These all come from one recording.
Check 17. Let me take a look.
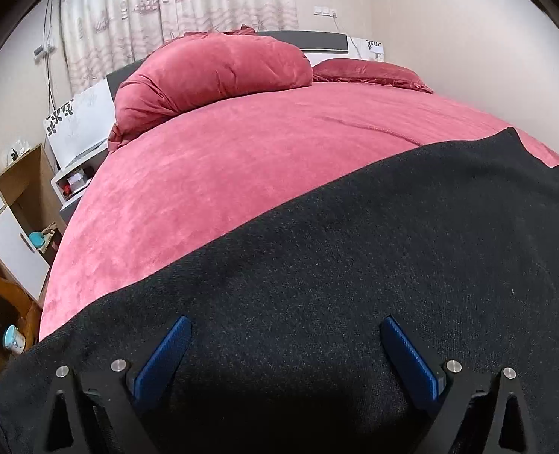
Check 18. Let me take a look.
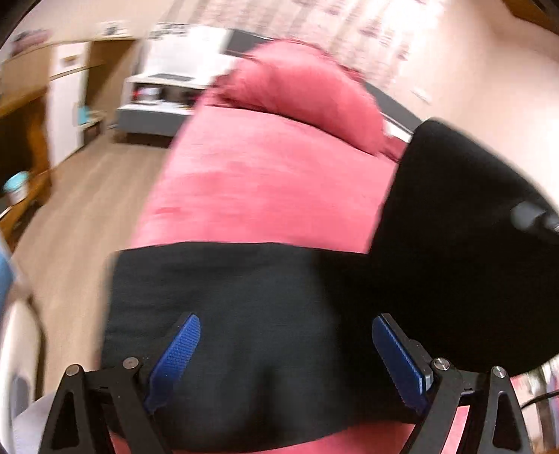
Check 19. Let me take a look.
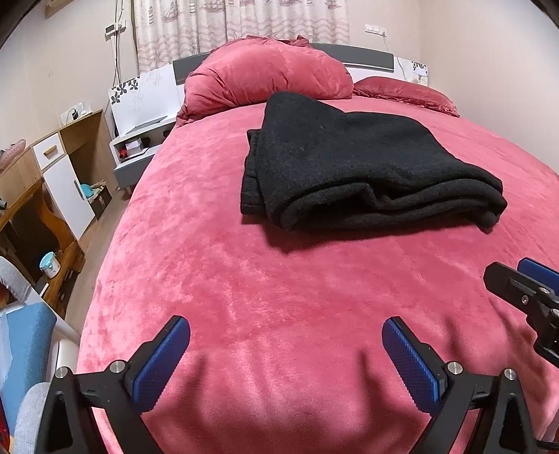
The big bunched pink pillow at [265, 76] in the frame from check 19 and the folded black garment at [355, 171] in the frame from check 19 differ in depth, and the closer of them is the folded black garment.
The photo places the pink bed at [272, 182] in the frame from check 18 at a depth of 44.5 cm.
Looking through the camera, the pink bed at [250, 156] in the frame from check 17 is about 29.4 cm away.
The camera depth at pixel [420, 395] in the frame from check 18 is 5.5 cm.
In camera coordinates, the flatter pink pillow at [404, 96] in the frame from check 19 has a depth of 111.0 cm.
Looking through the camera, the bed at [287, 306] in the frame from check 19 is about 17.7 cm away.
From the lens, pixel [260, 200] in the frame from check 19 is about 23.5 cm away.
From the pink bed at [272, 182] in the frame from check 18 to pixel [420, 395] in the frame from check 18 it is 42.1 cm.
